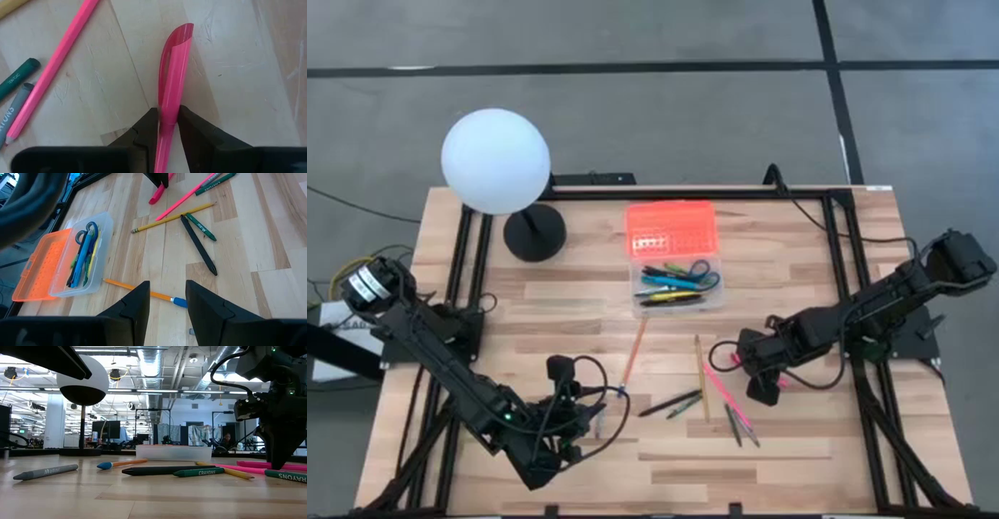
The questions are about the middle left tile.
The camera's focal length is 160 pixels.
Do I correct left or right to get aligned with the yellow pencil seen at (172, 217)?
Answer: Right.
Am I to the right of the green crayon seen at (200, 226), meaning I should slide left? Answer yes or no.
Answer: No.
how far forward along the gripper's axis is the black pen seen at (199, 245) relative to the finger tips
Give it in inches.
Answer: 6.1 in.
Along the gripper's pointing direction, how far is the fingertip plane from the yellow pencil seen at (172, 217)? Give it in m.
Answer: 0.237 m.
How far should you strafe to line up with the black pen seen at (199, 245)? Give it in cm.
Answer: Right: 6.4 cm.
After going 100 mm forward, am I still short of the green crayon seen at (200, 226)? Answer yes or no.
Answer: Yes.
